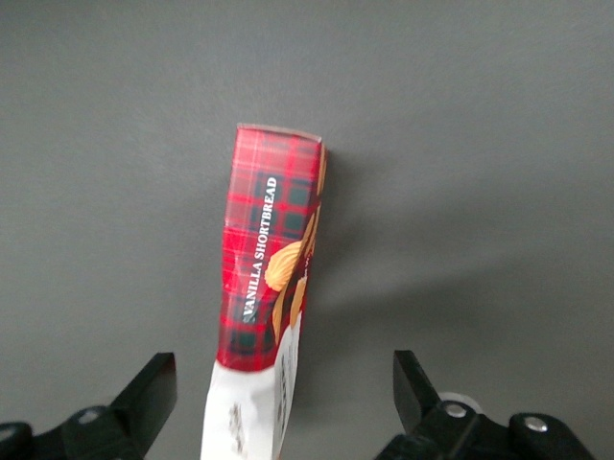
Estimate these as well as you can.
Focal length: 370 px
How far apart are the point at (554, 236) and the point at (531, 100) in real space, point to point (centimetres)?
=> roughly 10.0 cm
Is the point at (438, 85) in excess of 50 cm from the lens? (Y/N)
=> N
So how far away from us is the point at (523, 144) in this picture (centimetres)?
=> I'd say 26.6 cm.
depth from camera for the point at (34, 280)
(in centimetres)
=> The camera is 29.9 cm from the point at (34, 280).
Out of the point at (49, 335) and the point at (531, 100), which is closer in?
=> Going with the point at (531, 100).
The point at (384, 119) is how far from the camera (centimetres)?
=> About 26.9 cm from the camera.
